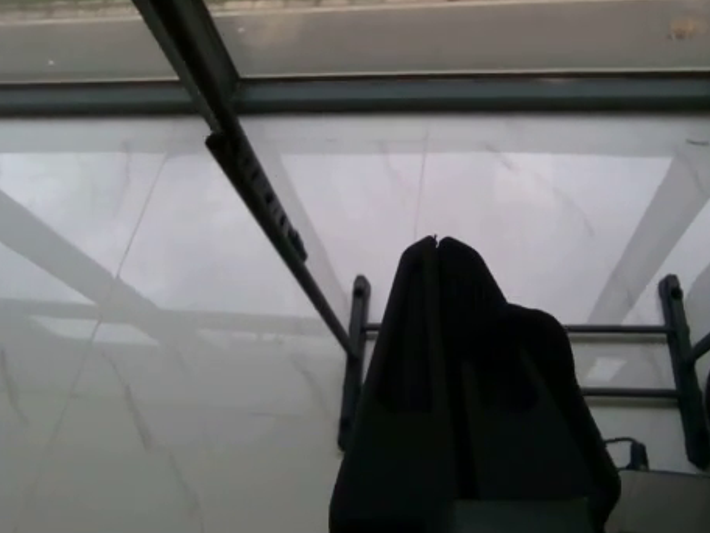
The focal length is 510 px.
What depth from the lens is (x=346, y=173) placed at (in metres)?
1.405

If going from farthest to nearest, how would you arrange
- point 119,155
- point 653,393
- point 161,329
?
point 119,155 > point 161,329 > point 653,393

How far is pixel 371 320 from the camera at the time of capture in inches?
47.42

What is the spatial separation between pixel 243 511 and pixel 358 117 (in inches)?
41.43

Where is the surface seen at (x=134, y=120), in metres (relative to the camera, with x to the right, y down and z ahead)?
(-0.676, -0.449, 1.622)

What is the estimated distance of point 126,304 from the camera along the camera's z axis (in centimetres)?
132.2

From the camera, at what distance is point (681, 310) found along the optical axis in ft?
3.459

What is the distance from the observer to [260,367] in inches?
47.00

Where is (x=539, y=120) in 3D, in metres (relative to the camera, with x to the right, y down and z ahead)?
(0.509, -0.402, 1.372)

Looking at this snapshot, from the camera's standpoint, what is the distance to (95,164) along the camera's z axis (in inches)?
61.57

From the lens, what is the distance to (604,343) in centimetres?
109.0

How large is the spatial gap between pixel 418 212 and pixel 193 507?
0.843 meters

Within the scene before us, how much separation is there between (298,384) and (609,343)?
70.1cm

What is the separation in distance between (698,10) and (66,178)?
5.731ft

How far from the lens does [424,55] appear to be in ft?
4.560

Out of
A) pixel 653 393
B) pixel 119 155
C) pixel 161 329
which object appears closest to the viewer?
pixel 653 393

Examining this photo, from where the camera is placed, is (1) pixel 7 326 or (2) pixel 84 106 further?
(2) pixel 84 106

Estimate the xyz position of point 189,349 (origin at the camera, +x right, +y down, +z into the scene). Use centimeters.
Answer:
(-39.0, 19.8, 123.7)

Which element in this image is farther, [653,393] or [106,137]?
[106,137]

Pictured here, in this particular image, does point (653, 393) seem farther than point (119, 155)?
No

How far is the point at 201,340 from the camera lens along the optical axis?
124.3 cm

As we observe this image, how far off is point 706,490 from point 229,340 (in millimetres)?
979

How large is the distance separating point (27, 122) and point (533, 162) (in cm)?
156.7
